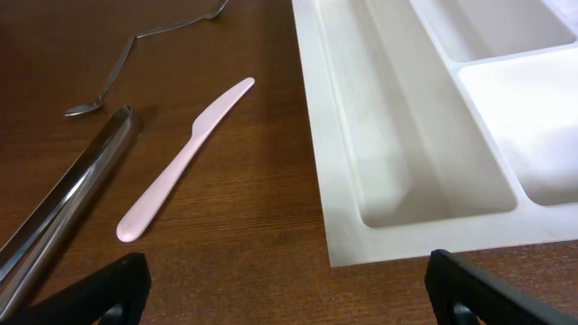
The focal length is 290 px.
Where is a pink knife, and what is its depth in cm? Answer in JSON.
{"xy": [139, 216], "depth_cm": 21.8}
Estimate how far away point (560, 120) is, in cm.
21.0
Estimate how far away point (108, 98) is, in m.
0.303
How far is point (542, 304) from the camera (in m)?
0.061
